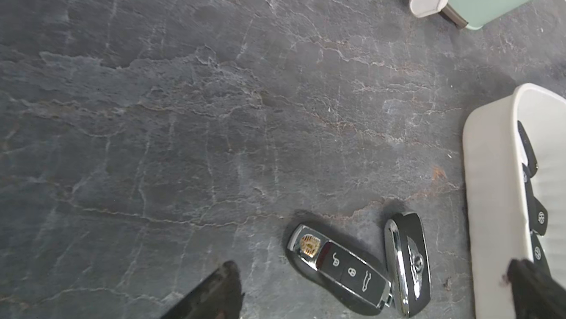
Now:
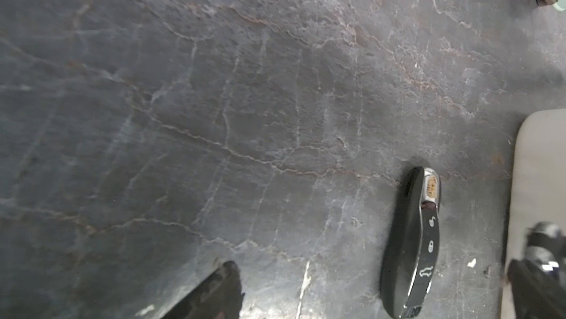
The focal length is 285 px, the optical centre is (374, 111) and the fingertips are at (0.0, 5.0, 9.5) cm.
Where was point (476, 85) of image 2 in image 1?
[400, 112]
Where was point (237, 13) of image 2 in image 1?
[145, 107]
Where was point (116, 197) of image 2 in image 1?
[45, 275]
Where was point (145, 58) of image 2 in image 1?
[65, 159]
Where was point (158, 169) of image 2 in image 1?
[82, 245]
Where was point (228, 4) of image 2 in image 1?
[135, 102]
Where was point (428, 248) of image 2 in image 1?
[349, 275]
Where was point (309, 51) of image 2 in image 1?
[216, 122]
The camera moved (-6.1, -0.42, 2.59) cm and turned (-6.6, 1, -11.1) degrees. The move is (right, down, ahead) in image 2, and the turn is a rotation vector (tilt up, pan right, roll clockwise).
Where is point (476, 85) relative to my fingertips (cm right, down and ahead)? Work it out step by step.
Match in image 1: (400, 112)
Lens distortion: small
Without the rotation = (400, 112) rotated by (6.6, -1, 11.1) degrees = (398, 84)
Disparity in x = 398 − 476 = -78 px
Pixels from centre = 398 − 374 = 24 px
Depth = (focal length × move right − pixels from centre × move ahead) ÷ disparity = (285 × (-6.1) − 24 × 2.59) ÷ (-78) = (-1738.5 − 62.16) ÷ (-78) = -1800.66 ÷ (-78) = 23.1 cm
Right of the camera ≈ 8.3 cm
Down from the camera ≈ -1.9 cm
Offset = (right, down, depth) − fingertips = (8.3, -1.9, 23.1) − (0.0, 5.0, 9.5) = (8.3, -6.9, 13.6) cm
Between the fingers? no
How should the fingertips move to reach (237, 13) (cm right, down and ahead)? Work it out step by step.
Match in image 1: (145, 107)
Lens distortion: small
Without the rotation = (145, 107) rotated by (6.6, -1, 11.1) degrees = (141, 28)
Disparity in x = 141 − 237 = -96 px
Pixels from centre = 141 − 374 = -233 px
Depth = (focal length × move right − pixels from centre × move ahead) ÷ disparity = (285 × (-6.1) − (-233) × 2.59) ÷ (-96) = (-1738.5 − (-603.47)) ÷ (-96) = -1135.03 ÷ (-96) = 11.8 cm
Right of the camera ≈ -5.7 cm
Down from the camera ≈ -3.8 cm
Offset = (right, down, depth) − fingertips = (-5.7, -3.8, 11.8) − (0.0, 5.0, 9.5) = (-5.7, -8.8, 2.3) cm
Between the fingers? no
